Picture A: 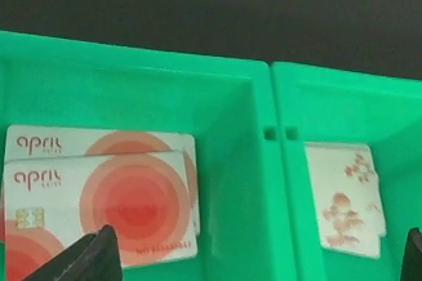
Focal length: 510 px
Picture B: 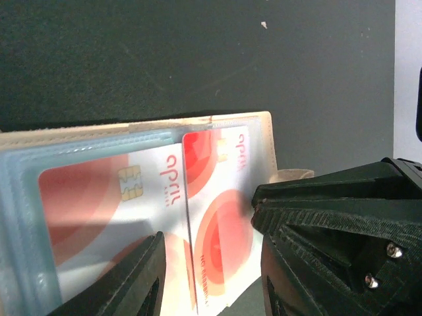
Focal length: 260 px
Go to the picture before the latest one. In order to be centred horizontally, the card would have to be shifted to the right.
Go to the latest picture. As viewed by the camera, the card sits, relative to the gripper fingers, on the left.
